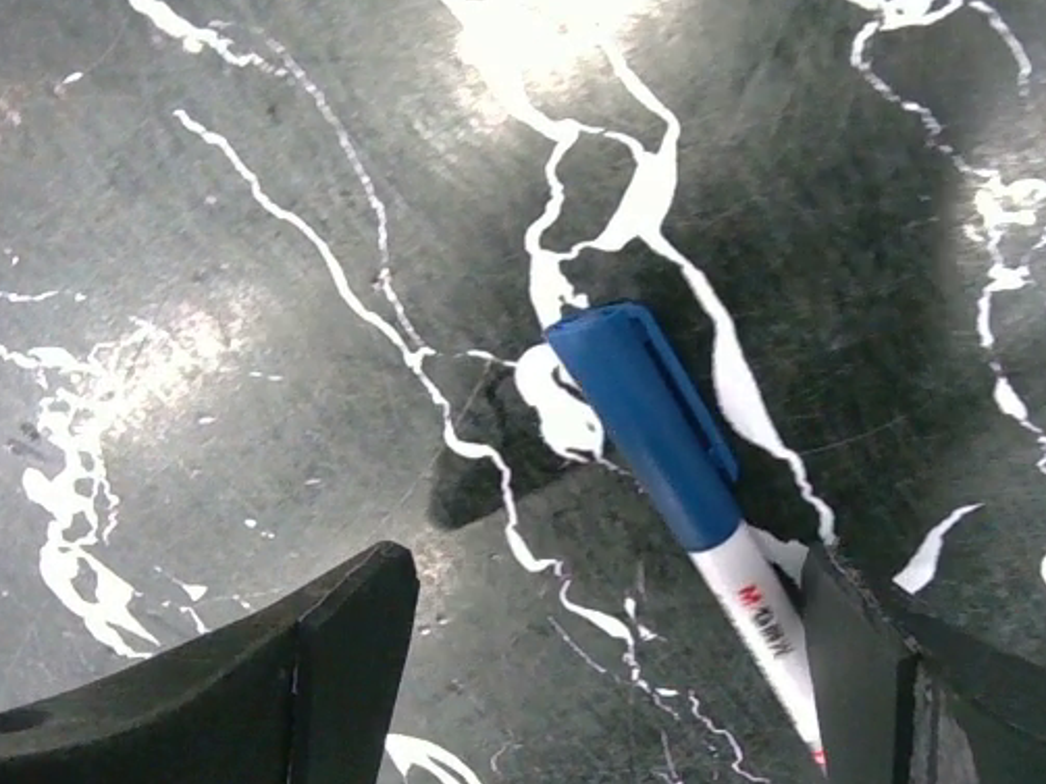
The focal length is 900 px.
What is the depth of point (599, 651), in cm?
16.6
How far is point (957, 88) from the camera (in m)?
0.116
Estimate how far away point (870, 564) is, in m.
0.151
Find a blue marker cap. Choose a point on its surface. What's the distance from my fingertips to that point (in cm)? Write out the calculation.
Where the fingertips would meet: at (603, 563), depth ≈ 14.9 cm
Blue marker cap: at (608, 342), depth ≈ 13.1 cm
Forward = object depth − fingertip depth = 13.1 − 14.9 = -1.8 cm
Right of the fingertips ≈ 0.2 cm
Down from the fingertips ≈ -3.4 cm
Straight-line distance = √(forward² + right² + down²) = √((-1.8)² + 0.2² + (-3.4)²) = 3.9 cm
